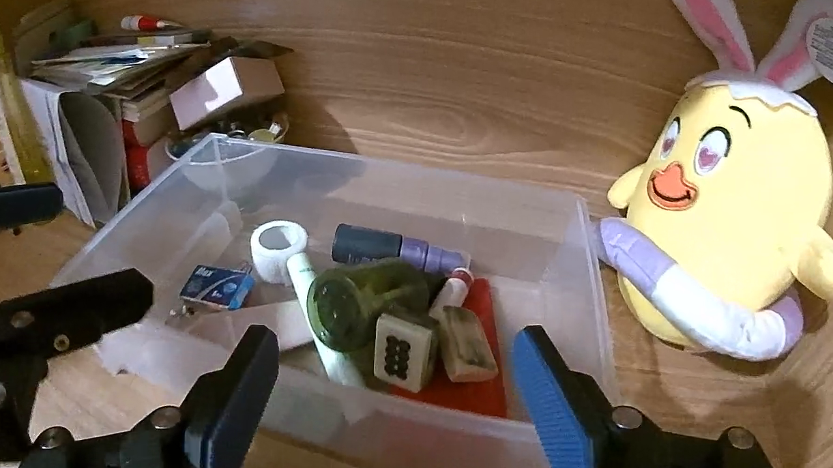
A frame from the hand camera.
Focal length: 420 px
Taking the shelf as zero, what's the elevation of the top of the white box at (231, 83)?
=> about 11.8 centimeters
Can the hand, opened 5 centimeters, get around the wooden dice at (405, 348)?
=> yes
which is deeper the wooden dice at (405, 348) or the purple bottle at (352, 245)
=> the purple bottle
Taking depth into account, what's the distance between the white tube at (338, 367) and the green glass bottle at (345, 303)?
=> about 3.8 centimeters
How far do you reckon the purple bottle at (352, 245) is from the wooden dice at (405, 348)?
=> about 10.7 centimeters
